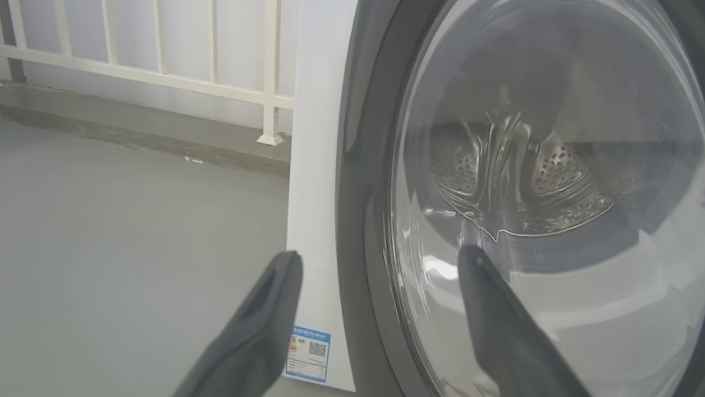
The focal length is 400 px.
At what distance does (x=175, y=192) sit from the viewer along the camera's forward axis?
111.6 centimetres

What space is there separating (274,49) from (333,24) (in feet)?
2.884

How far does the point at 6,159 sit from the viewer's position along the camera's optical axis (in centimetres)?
118.2

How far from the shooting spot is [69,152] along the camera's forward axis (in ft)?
4.132

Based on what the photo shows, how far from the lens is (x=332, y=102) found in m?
0.421

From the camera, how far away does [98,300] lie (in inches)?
29.81

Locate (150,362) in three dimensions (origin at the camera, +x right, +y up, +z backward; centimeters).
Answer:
(-30.7, -25.1, -65.3)

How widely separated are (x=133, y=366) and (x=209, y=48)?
0.937 m

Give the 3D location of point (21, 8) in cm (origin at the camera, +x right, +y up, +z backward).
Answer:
(-102.8, 59.1, -129.8)

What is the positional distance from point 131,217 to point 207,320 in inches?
15.82

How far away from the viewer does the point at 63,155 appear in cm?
123.7

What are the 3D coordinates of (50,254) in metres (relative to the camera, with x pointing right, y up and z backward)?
(-0.597, -0.111, -0.850)

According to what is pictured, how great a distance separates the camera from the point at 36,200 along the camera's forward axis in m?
1.015

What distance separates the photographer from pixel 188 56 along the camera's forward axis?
1.280 metres

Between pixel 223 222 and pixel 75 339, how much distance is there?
0.391 m

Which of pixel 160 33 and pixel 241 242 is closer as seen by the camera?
pixel 241 242

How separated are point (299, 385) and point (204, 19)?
1054mm

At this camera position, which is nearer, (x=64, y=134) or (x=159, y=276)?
(x=159, y=276)

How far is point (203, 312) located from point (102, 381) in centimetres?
17.7

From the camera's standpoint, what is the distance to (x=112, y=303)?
2.471 feet

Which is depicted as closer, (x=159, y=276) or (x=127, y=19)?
(x=159, y=276)
